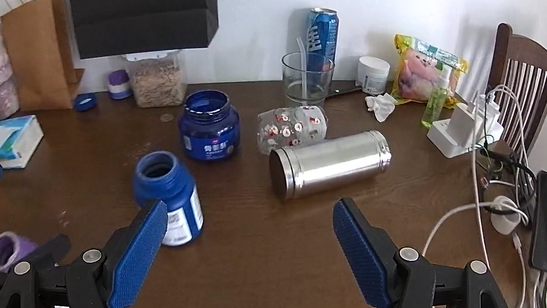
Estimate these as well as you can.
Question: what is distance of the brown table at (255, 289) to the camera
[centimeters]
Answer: 23.2 centimeters

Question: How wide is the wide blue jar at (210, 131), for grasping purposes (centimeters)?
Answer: 8.4 centimeters

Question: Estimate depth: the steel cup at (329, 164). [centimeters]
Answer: 30.7 centimeters

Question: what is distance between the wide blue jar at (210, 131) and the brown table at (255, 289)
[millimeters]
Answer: 201 millimeters

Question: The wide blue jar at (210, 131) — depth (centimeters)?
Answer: 34.5 centimeters

